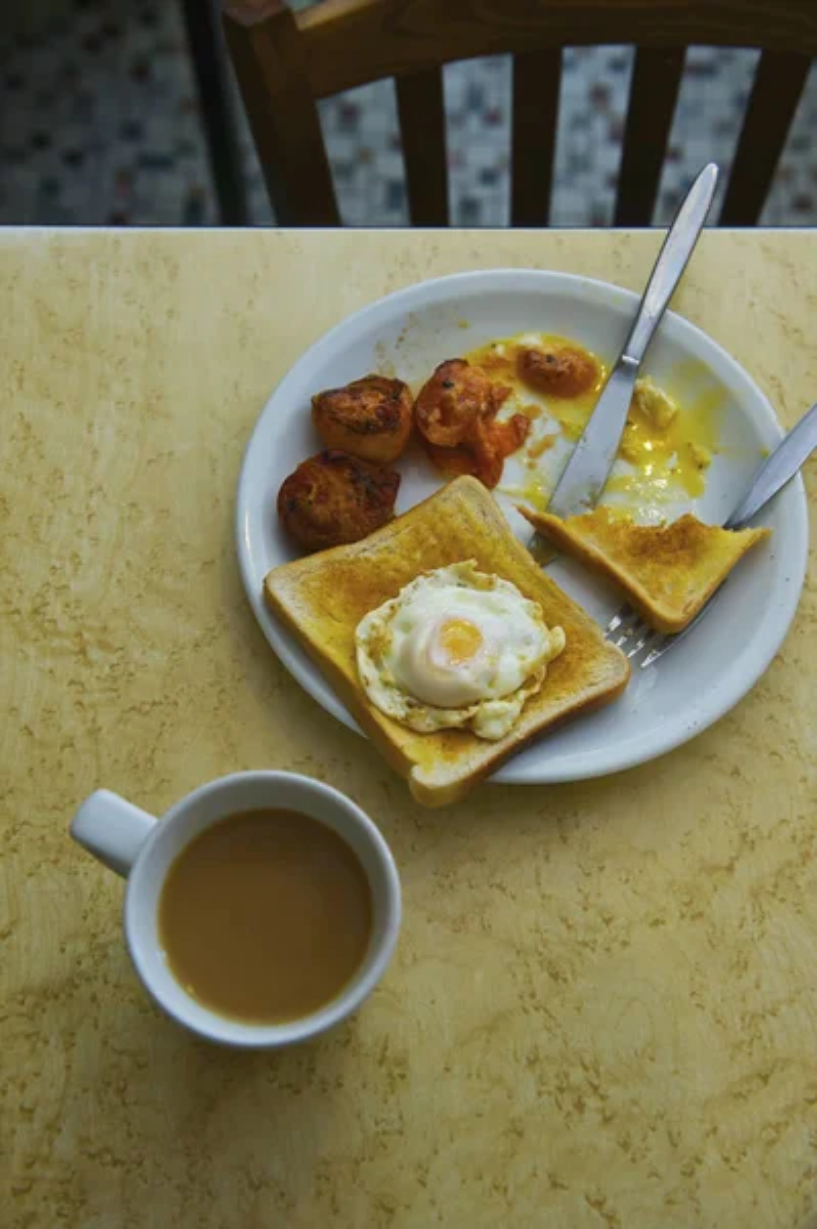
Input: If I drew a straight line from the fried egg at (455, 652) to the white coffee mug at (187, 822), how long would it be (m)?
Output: 0.121 metres
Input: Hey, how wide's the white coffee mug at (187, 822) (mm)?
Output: 89 millimetres
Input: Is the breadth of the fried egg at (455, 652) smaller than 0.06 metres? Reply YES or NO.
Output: NO
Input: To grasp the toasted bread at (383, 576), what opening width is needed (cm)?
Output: 11.8 centimetres
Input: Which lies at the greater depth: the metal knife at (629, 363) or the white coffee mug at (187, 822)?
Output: the metal knife
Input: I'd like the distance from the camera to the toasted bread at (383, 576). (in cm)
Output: 73.1 centimetres
